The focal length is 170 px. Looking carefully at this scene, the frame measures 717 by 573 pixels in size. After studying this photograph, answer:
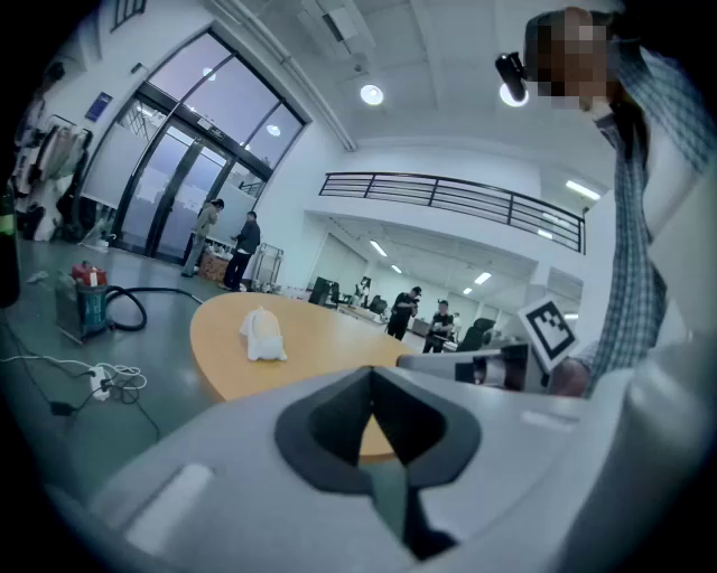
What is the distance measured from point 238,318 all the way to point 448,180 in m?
3.624

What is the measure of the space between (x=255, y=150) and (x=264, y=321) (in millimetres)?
4203

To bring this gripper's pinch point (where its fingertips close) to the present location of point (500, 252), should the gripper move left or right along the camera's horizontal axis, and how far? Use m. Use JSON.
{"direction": "right", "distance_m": 2.098}

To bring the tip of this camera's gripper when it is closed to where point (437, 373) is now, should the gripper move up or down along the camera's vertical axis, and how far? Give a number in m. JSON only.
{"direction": "down", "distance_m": 0.024}

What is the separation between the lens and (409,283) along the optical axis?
5237 millimetres

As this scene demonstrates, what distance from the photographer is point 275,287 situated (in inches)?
146.83

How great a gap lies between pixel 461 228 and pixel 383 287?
3.372 m

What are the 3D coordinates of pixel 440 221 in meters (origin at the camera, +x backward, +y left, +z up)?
(-2.522, -1.285, 1.028)

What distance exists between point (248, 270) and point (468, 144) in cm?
533.1

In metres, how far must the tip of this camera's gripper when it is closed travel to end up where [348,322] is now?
0.889

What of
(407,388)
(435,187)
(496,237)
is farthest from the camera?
(435,187)

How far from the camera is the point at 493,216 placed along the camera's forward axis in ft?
7.543

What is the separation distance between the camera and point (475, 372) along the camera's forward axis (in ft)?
0.401

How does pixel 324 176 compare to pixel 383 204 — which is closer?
pixel 383 204

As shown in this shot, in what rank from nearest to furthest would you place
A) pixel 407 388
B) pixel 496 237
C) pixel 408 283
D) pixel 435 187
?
pixel 407 388, pixel 496 237, pixel 435 187, pixel 408 283

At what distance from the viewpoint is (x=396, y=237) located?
4065mm

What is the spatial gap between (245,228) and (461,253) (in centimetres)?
434.8

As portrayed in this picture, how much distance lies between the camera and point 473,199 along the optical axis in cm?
246.6

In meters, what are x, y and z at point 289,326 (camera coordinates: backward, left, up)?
(-0.589, 0.268, -0.158)

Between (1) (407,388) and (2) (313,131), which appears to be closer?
(1) (407,388)

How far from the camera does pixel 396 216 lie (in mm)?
2876

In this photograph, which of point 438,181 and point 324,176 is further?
point 324,176

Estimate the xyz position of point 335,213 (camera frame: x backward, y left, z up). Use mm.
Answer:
(-3510, 577, 1548)

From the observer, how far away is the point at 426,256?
426.8 centimetres

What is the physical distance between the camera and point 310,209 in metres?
3.882

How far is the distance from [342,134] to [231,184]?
299.1 centimetres

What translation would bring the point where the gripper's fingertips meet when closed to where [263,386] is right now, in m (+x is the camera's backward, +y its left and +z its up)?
(-0.146, 0.187, -0.135)
